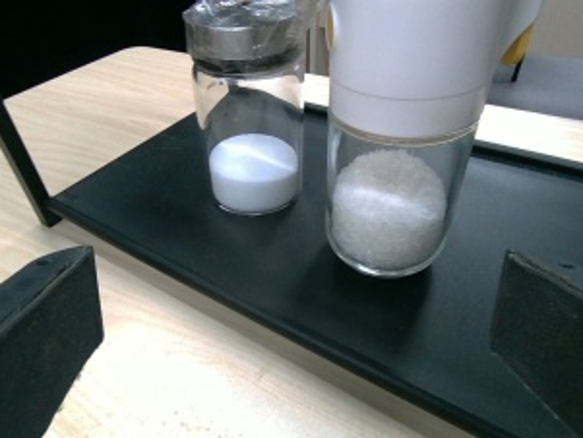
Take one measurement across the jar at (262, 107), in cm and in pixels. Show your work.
Real size ≈ 5.6 cm
Opposite edges: (196, 107), (303, 107)
Size in pixels = 303 - 196 = 107 px
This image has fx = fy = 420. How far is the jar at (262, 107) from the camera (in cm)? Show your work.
Depth = focal length * real size / size in pixels = 420 * 5.6 / 107 = 22.0 cm
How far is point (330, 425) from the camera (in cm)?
16.7
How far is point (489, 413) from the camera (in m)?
0.158
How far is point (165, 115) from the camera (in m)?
0.390
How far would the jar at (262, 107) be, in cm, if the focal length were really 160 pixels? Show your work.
Depth = focal length * real size / size in pixels = 160 * 5.6 / 107 = 8.4 cm
